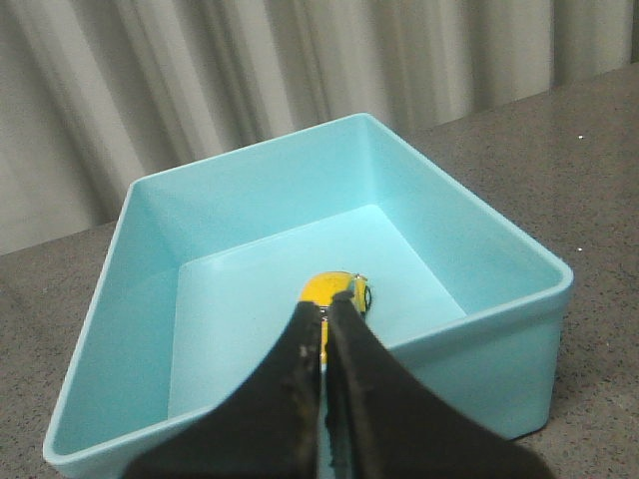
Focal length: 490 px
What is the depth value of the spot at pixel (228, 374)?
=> 35.9 cm
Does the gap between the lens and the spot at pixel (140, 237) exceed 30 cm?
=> Yes
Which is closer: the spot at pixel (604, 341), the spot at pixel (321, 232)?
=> The spot at pixel (604, 341)
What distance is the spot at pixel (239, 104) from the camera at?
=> 65.4 cm
